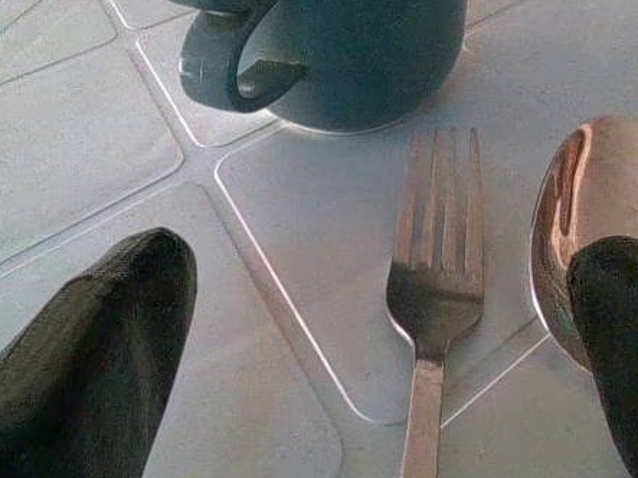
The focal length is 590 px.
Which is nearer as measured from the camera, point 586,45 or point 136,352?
point 136,352

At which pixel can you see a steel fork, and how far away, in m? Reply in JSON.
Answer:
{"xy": [429, 321], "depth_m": 0.127}

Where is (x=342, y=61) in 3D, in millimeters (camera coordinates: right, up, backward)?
(6, 48, -154)

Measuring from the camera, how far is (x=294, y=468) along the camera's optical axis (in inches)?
4.30

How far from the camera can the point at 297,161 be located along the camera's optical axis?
16.7 centimetres

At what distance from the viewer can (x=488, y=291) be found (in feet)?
0.438

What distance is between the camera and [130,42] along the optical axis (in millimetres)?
234

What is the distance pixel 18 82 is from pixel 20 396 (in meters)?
0.198

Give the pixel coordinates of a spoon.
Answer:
[618, 226]

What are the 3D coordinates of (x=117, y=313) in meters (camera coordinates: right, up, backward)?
(-0.025, -0.009, -0.072)

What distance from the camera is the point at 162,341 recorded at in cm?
8.8

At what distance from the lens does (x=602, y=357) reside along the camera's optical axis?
90 mm

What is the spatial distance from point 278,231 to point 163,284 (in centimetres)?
6.3

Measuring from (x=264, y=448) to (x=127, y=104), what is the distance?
0.443 feet

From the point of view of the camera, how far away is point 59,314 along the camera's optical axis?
71 millimetres

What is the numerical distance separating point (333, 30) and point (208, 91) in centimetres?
3.7

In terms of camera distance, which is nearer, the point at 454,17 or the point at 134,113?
the point at 454,17

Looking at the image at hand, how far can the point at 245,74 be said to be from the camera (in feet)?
0.495

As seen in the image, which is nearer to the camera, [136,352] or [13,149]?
[136,352]
